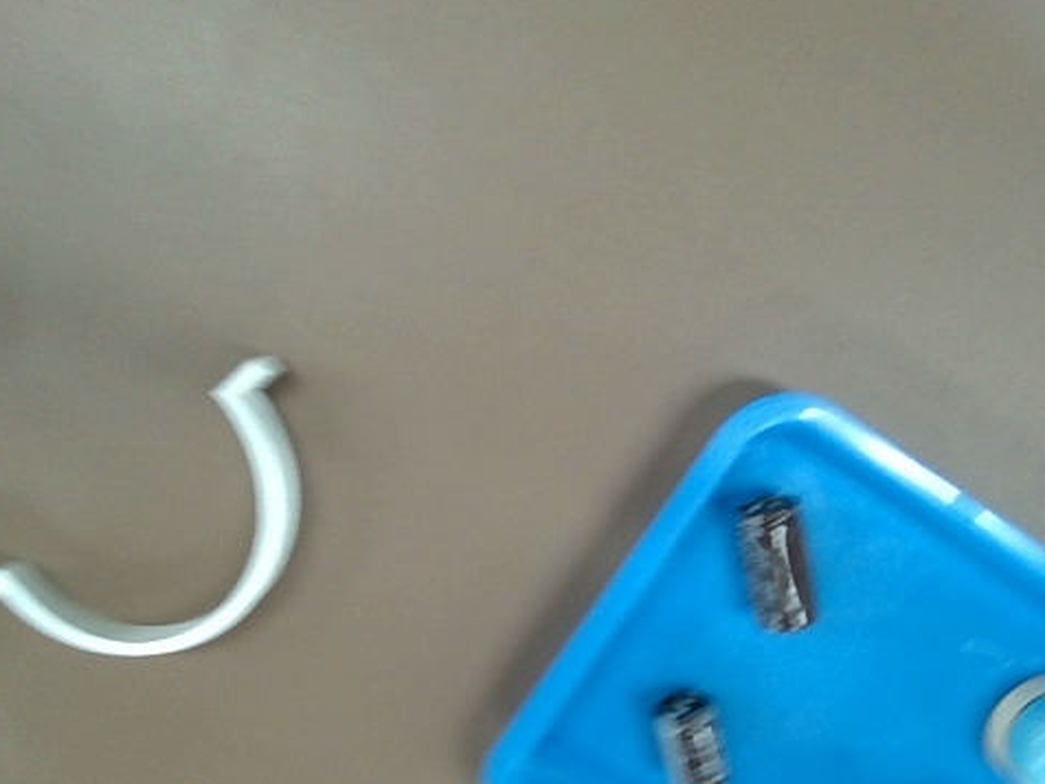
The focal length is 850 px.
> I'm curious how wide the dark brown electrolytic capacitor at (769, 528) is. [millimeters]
Somewhere near 29 millimeters.
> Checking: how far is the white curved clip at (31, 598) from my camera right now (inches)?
The camera is 16.7 inches from the white curved clip at (31, 598).
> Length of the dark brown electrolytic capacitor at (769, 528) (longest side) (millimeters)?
Best guess, 64 millimeters.
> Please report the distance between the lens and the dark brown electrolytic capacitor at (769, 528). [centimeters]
Somewhere near 39.3 centimeters.
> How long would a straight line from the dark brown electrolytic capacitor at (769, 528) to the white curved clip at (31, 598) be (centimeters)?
Close to 36.3 centimeters.
